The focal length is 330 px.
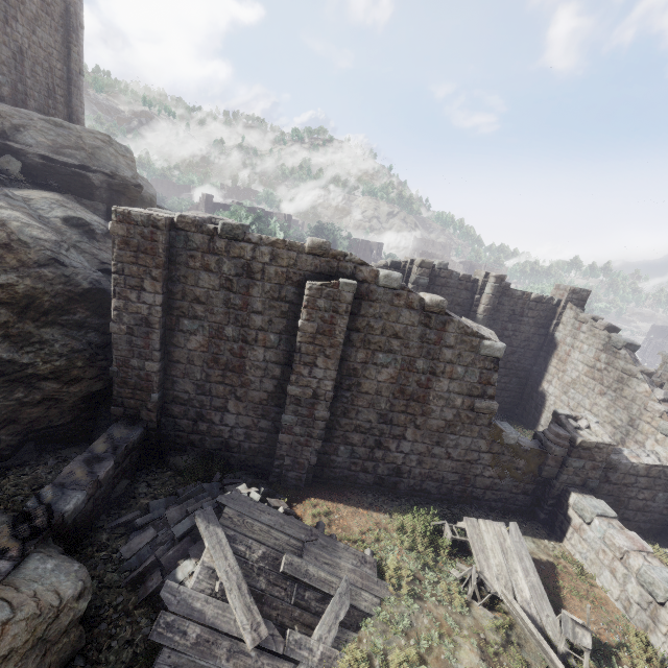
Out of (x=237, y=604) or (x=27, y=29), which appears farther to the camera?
(x=27, y=29)

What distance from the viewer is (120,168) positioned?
19.4 meters

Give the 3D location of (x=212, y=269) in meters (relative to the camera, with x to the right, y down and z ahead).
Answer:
(-3.30, -1.74, 9.07)

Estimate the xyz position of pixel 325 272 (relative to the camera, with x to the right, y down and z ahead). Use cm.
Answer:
(-24, -168, 919)

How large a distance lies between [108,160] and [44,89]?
6.85m

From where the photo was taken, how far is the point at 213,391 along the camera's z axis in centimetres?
1018

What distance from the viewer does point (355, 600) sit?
728 centimetres

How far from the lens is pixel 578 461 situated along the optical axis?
427 inches

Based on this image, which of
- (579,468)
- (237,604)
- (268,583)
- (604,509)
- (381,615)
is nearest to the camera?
(237,604)

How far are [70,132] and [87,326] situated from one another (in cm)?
1447

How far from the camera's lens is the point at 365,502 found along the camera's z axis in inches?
422

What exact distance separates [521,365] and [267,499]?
17555mm

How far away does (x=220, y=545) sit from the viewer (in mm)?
6656

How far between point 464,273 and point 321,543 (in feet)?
51.2

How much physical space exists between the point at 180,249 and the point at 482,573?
1149 centimetres

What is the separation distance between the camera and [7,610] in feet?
16.6

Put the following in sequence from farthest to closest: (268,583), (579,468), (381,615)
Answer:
(579,468)
(381,615)
(268,583)

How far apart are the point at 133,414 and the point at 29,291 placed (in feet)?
13.7

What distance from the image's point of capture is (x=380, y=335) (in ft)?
32.1

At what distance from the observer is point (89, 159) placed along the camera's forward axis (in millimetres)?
17859

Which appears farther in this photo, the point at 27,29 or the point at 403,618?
the point at 27,29

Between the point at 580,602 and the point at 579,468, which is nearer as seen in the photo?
the point at 580,602

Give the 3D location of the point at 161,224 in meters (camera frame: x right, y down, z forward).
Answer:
(-4.33, -2.73, 8.37)
